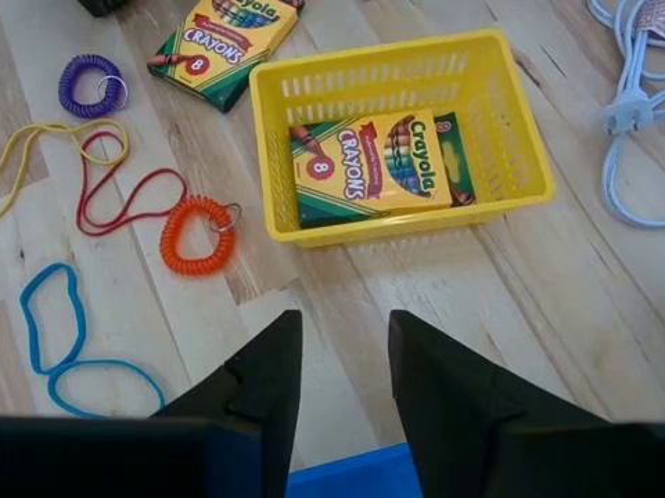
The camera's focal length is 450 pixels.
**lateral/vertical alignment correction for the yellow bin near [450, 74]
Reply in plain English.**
Roughly 83 mm right and 62 mm up.

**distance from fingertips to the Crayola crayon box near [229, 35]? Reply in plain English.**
About 295 mm straight-line.

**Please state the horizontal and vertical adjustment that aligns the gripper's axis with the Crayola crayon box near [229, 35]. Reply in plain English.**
Shift 66 mm left and 90 mm up.

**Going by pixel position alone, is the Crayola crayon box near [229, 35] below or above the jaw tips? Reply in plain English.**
The Crayola crayon box near [229, 35] appears above the jaw tips in the picture.

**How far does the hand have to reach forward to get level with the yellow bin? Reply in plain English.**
213 mm from the fingertips.

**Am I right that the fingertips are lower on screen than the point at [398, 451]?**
No.

